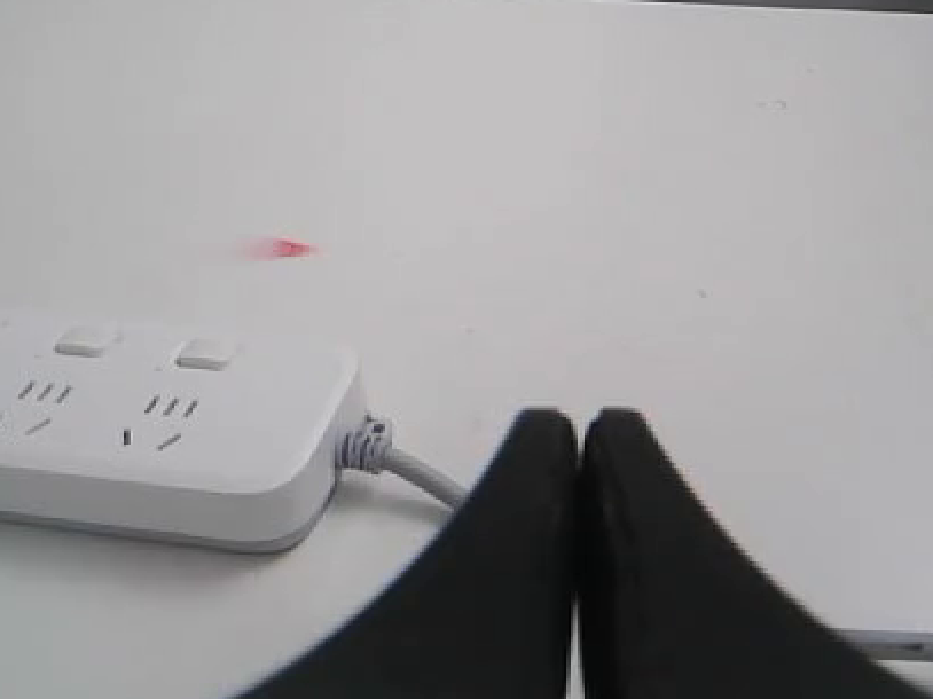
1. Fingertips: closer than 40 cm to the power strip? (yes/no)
Yes.
